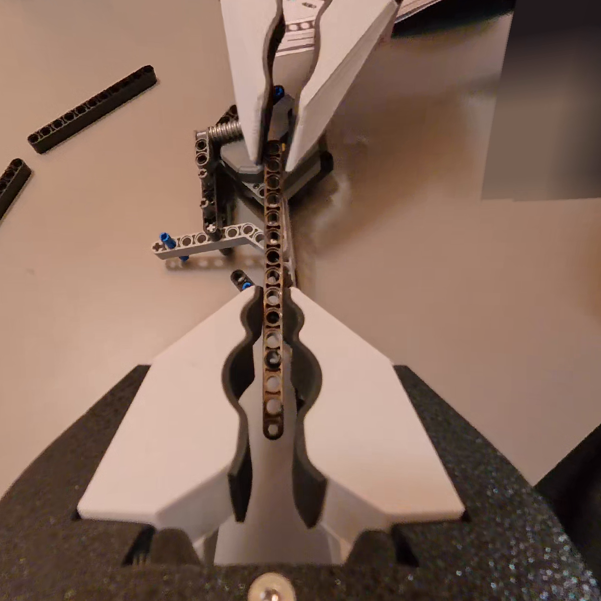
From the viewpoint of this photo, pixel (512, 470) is 7.2 centimeters away.
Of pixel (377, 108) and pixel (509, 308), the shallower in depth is pixel (509, 308).
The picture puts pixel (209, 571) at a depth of 4.9 centimeters.
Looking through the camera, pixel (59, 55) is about 25.4 centimeters away.
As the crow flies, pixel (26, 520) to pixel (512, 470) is 8.5 centimeters.
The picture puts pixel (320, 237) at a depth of 22.4 centimeters.
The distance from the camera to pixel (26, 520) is 5.6 centimeters.
